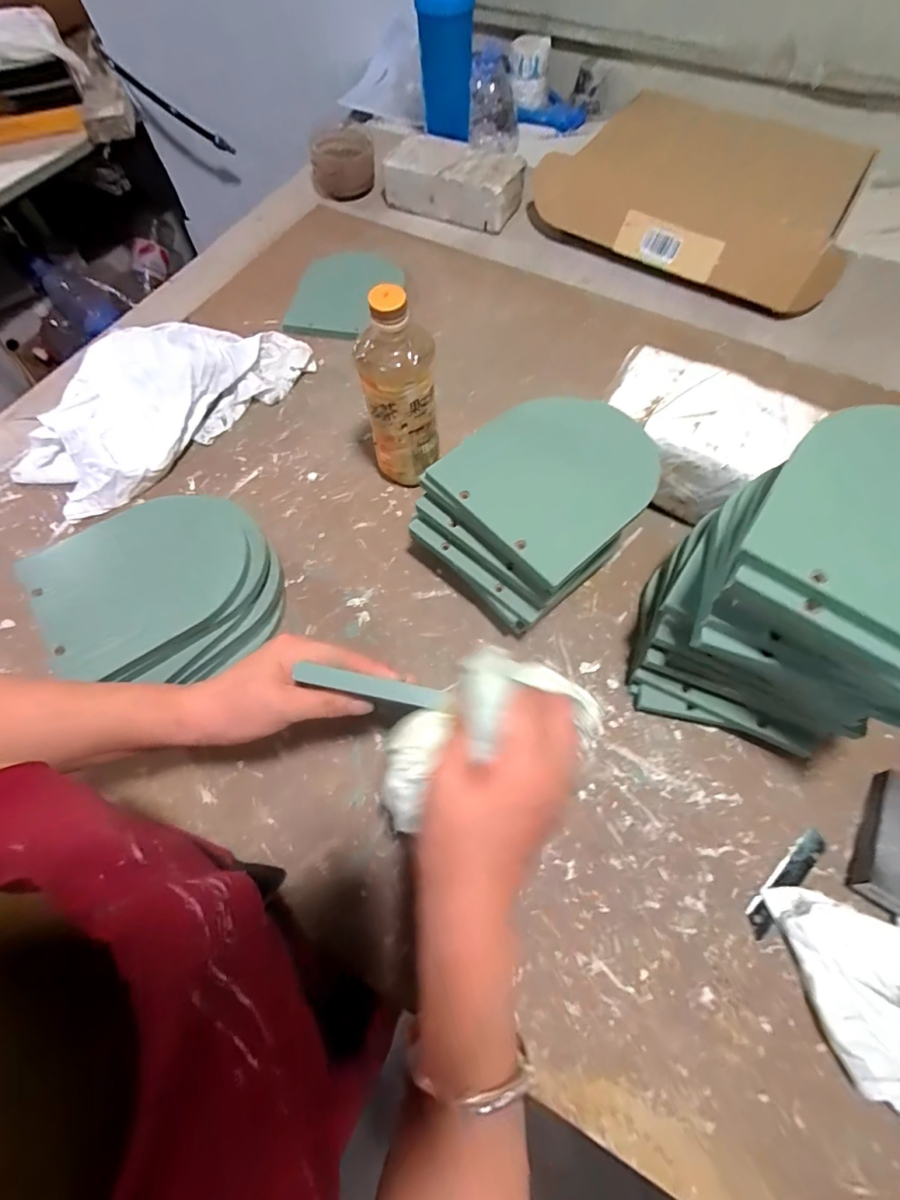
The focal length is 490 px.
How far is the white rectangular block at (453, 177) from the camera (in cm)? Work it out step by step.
Endpoints: (381, 167), (522, 197)
Actual span ≈ 22.4 cm
Span in the image = √((522 − 381)² + (197 − 167)²) = 144 px
Distance from the camera = focal length × actual span / span in the image = 490 × 22.4 / 144 = 76.2 cm
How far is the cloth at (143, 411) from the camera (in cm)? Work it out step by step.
Endpoints: (63, 520), (312, 349)
Actual span ≈ 34.8 cm
Span in the image = √((312 − 63)² + (520 − 349)²) = 302 px
Distance from the camera = focal length × actual span / span in the image = 490 × 34.8 / 302 = 56.5 cm
